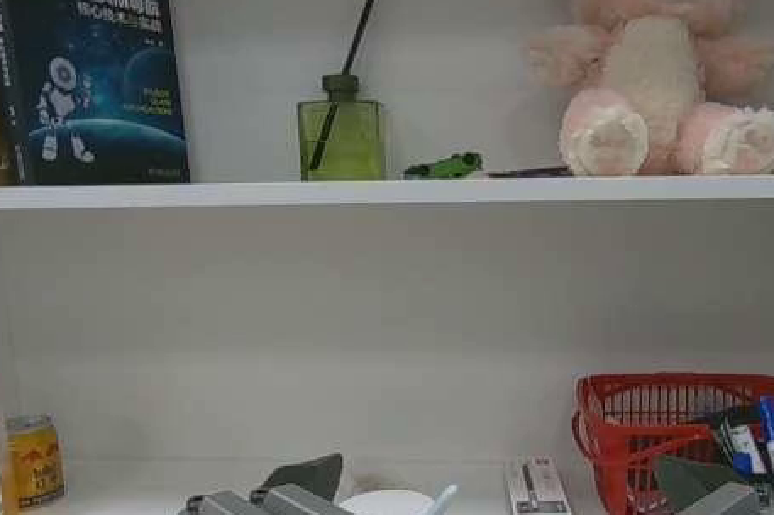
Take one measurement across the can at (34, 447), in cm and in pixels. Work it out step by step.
Physical span ≈ 9.9 cm
Opposite edges: (29, 415), (43, 503)
Span in pixels = √((43 - 29)² + (503 - 415)²) = 89 px
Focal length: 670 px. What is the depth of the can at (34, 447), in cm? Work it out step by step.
Distance = focal length × physical span / span in pixels = 670 × 9.9 / 89 = 74.5 cm
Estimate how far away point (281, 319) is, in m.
0.813
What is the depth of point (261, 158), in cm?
77.3
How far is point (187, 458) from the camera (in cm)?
85.2
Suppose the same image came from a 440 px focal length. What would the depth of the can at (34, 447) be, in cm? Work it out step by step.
Distance = focal length × physical span / span in pixels = 440 × 9.9 / 89 = 48.9 cm
